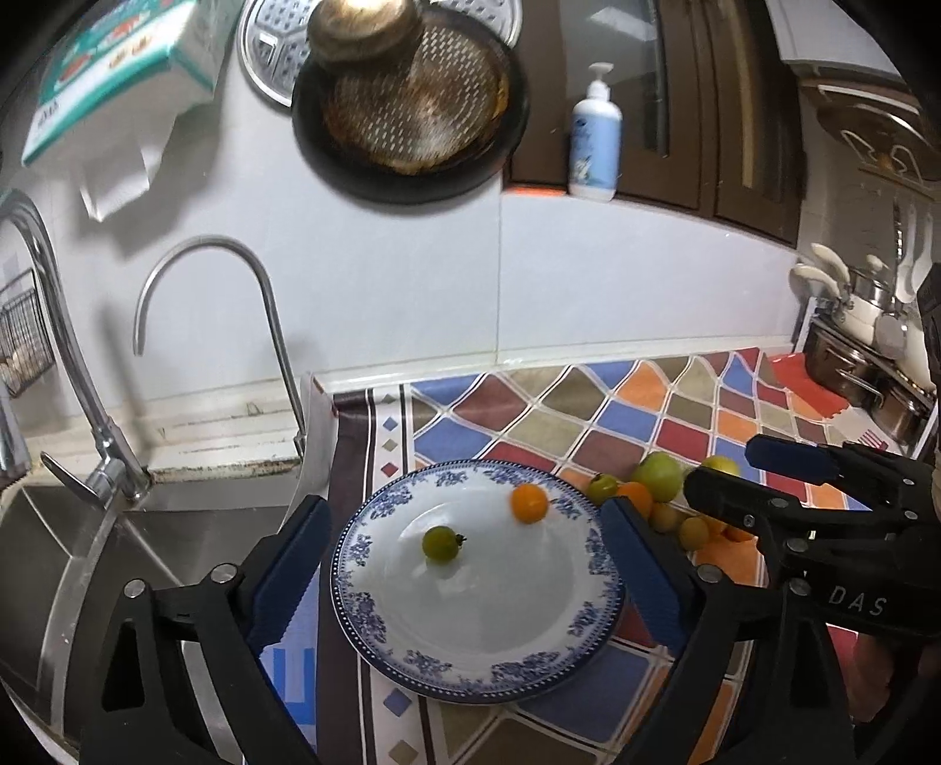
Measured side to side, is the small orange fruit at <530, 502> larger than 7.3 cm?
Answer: no
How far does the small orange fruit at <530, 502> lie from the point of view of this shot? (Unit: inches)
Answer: 11.1 in
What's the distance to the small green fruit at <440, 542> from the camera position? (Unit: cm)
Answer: 25.1 cm
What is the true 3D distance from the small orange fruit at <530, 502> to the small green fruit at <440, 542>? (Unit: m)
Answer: 0.081 m
